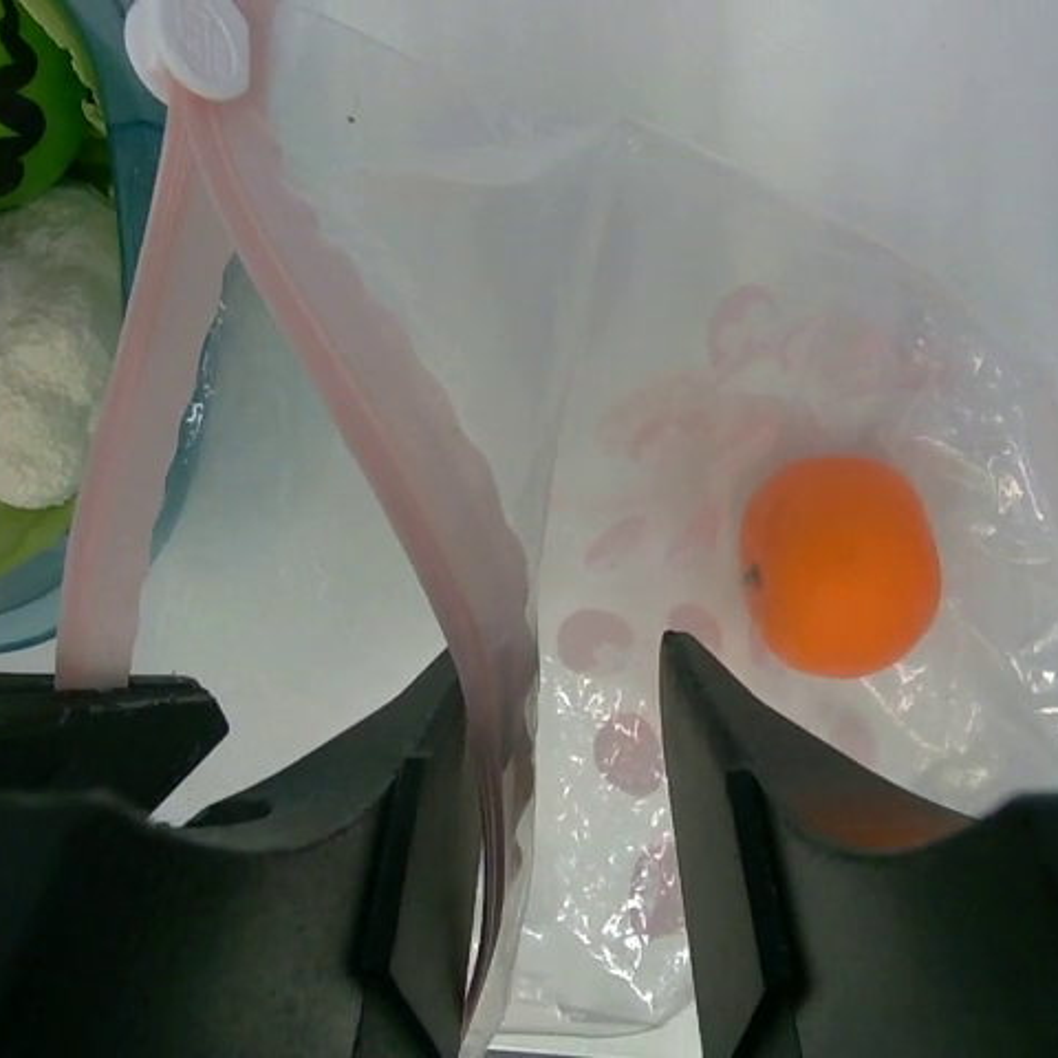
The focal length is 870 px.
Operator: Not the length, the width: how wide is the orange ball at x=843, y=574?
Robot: 0.070 m
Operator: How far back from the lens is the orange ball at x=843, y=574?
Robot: 0.282 m
